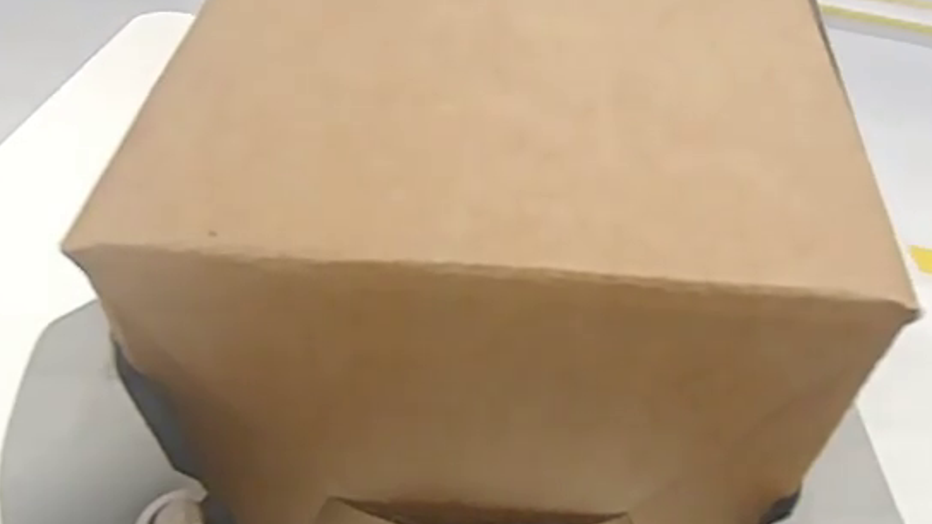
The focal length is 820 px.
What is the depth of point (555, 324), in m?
0.08
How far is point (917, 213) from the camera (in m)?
1.93
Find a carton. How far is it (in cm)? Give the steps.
Pixel: (490, 209)
Edges: (66, 236), (917, 303)
Apparent span = sqrt((917 - 66)**2 + (303 - 236)**2) = 854 px
Real span ~ 8.1 cm
Depth = focal length * real span / apparent span = 820 * 8.1 / 854 = 7.8 cm
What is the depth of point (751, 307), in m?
0.08
